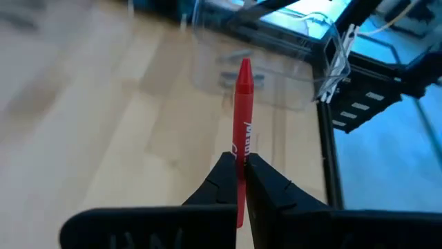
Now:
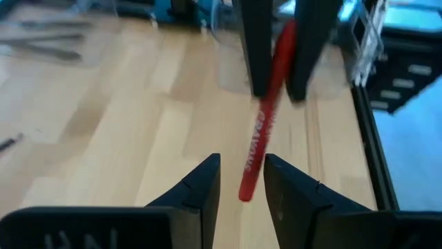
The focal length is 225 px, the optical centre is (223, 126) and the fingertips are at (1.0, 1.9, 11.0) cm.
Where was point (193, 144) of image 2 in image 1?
[157, 140]
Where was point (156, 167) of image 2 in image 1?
[114, 161]
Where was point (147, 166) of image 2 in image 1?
[104, 159]
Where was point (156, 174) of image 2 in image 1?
[114, 169]
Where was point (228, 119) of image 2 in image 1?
[198, 118]
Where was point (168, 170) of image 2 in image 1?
[127, 165]
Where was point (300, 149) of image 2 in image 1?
[265, 154]
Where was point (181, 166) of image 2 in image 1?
[142, 162]
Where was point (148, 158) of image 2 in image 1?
[106, 150]
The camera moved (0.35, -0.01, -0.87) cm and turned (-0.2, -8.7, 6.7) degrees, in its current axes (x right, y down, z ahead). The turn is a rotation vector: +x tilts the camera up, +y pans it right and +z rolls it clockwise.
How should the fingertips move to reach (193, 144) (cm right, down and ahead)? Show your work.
In image 1: (157, 140)
Lens distortion: small
Corrected for the turn = (157, 140) rotated by (0.2, 8.7, -6.7) degrees = (195, 144)
Shift in x = 195 − 193 = 2 px, too small to triangulate
Depth ≈ 34.3 cm
Right of the camera = (x − centre x) × depth ÷ focal length = (193 − 223) × 34.3 ÷ 225 = -4.6 cm
Down from the camera = (y − centre y) × depth ÷ focal length = (144 − 126) × 34.3 ÷ 225 = 2.7 cm
Offset = (right, down, depth) − fingertips = (-4.6, 2.7, 34.3) − (1.0, 1.9, 11.0) = (-5.6, 0.8, 23.3) cm
Between the fingers? no
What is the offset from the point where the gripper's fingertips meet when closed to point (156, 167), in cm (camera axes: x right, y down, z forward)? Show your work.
In image 1: (114, 161)
Lens distortion: small
Corrected for the turn = (114, 161) rotated by (0.2, 8.7, -6.7) degrees = (158, 168)
Shift in x = 158 − 156 = 2 px, too small to triangulate
Depth ≈ 32.0 cm
Right of the camera = (x − centre x) × depth ÷ focal length = (156 − 223) × 32.0 ÷ 225 = -9.5 cm
Down from the camera = (y − centre y) × depth ÷ focal length = (167 − 126) × 32.0 ÷ 225 = 5.8 cm
Offset = (right, down, depth) − fingertips = (-9.5, 5.8, 32.0) − (1.0, 1.9, 11.0) = (-10.5, 3.9, 21.0) cm
Between the fingers? no
